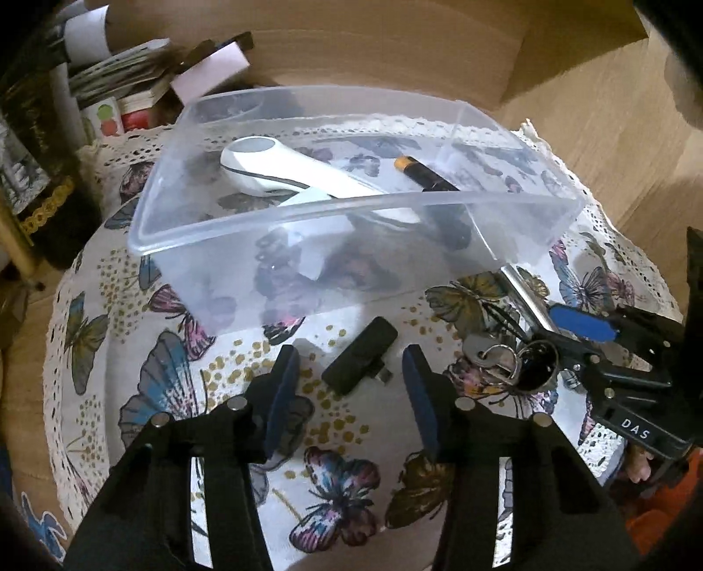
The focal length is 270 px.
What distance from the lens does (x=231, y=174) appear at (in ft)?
0.54

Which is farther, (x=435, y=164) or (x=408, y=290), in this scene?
(x=435, y=164)

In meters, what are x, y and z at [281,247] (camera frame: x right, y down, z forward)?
(-0.023, -0.012, 0.087)

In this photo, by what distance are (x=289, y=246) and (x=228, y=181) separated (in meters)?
0.13

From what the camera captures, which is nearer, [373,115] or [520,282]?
[520,282]

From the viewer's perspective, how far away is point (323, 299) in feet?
0.43

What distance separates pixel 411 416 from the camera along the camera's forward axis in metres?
0.12

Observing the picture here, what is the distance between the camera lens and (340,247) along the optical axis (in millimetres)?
99

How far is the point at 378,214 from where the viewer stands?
3.50 inches

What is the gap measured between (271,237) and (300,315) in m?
0.06

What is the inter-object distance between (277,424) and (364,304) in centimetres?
8.4

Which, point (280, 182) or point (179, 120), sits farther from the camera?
point (280, 182)

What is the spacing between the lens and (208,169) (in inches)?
7.79

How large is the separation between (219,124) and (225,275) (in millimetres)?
170

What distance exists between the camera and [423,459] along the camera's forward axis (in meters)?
0.10

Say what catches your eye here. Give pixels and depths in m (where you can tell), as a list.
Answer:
- small black adapter (359, 356): 0.124 m
- clear plastic bin (308, 258)
- black battery (424, 175): 0.218 m

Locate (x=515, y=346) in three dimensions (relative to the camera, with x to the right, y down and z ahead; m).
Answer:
(0.104, 0.040, 0.145)

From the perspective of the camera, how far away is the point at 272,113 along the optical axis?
187 millimetres
